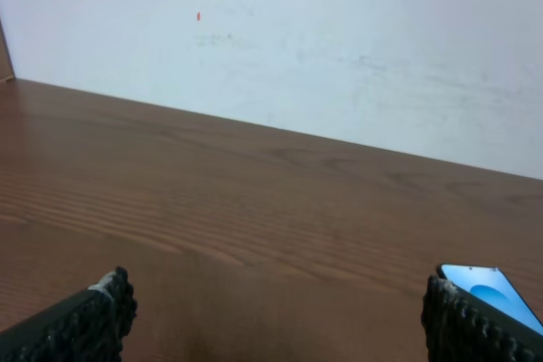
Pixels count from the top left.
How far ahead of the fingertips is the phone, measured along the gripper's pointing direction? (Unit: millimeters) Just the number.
190
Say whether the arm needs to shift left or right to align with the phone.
right
